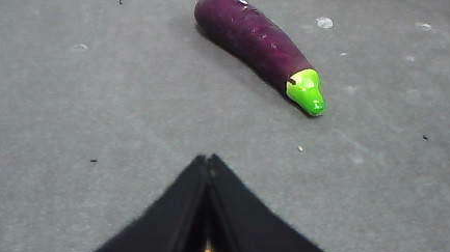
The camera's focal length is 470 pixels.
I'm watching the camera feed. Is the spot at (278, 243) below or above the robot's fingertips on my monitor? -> below
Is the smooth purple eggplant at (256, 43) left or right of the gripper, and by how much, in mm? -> right 38 millimetres
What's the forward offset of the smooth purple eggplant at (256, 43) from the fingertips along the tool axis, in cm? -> roughly 24.8 centimetres
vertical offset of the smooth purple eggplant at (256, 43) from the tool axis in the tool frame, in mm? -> down 34 millimetres
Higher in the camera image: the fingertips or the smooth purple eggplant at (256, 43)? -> the smooth purple eggplant at (256, 43)
